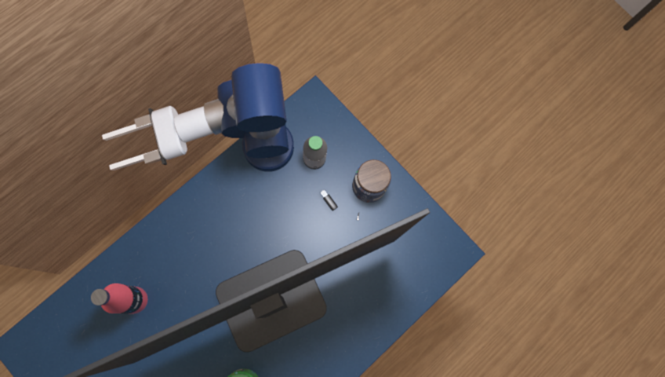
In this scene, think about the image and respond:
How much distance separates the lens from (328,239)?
136.2 cm

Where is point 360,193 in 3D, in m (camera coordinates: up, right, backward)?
(-0.012, 0.064, -1.325)

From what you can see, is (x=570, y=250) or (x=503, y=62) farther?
(x=503, y=62)

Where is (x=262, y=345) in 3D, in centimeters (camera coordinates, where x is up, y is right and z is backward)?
(-35.3, -15.8, -129.5)

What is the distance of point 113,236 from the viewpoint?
2.17m

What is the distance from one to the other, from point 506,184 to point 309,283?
1.24m

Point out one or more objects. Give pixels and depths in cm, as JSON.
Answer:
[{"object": "jar", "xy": [371, 181], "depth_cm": 128.3}, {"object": "monitor", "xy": [271, 327], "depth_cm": 130.4}, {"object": "bottle", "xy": [314, 152], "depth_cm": 129.0}]

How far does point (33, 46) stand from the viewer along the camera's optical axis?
1096 millimetres

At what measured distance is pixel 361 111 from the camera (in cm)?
232.4

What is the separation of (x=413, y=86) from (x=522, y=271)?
0.85 meters

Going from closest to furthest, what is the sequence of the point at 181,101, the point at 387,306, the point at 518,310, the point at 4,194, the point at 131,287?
the point at 131,287, the point at 387,306, the point at 4,194, the point at 181,101, the point at 518,310

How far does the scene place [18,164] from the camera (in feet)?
4.50

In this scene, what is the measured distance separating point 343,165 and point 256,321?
42.0 centimetres

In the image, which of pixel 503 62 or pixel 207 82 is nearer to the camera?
pixel 207 82

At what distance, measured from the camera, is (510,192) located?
228.3 cm

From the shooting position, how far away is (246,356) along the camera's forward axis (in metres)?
1.30

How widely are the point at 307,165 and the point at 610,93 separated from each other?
1.62 meters

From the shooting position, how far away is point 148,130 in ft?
5.69
